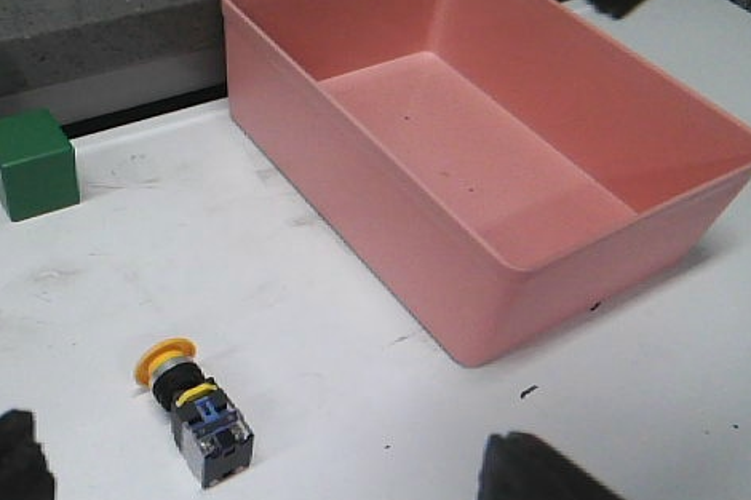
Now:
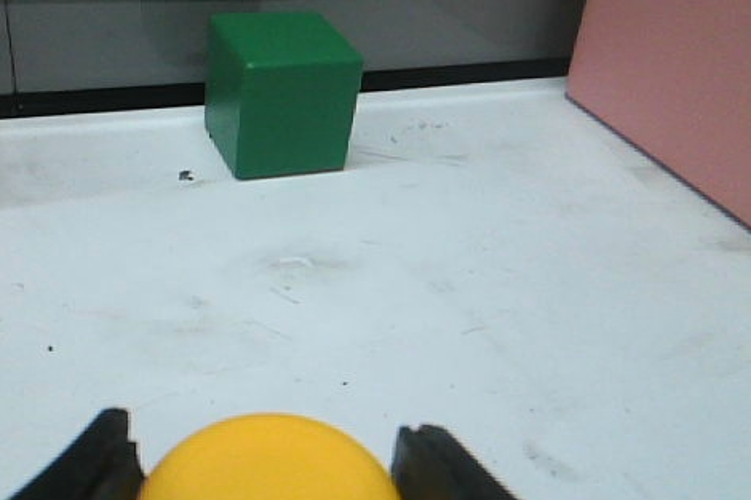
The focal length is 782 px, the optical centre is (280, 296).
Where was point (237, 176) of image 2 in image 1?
[12, 219]
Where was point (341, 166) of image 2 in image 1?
[78, 201]
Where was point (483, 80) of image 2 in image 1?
[179, 107]
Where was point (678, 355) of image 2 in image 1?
[250, 298]
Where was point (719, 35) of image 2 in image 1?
[280, 104]
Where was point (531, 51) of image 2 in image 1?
[209, 82]
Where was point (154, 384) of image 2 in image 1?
out of view
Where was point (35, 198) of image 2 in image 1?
out of view
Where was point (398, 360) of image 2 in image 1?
[103, 326]
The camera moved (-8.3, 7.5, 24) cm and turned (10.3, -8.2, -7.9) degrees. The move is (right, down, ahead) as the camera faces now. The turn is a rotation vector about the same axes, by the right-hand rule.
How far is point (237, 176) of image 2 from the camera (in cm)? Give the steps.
Match in image 1: (12, 219)
Lens distortion: small
Corrected for the turn = (12, 219) rotated by (-10.3, 8.2, 7.9) degrees = (136, 333)
Shift in y = 333 − 176 = 157 px
Pixels from centre = 333 − 296 = 37 px
Depth = (focal length × move down − pixels from centre × move ahead) / shift = (782 × 7.5 − 37 × 24) / 157 = (5865 − 888) / 157 = 4977 / 157 = 31.7 cm
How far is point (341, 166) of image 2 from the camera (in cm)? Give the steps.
Match in image 1: (78, 201)
Lens distortion: small
Corrected for the turn = (78, 201) rotated by (-10.3, 8.2, 7.9) degrees = (200, 324)
Shift in y = 324 − 166 = 158 px
Pixels from centre = 324 − 296 = 28 px
Depth = (focal length × move down − pixels from centre × move ahead) / shift = (782 × 7.5 − 28 × 24) / 158 = (5865 − 672) / 158 = 5193 / 158 = 32.9 cm
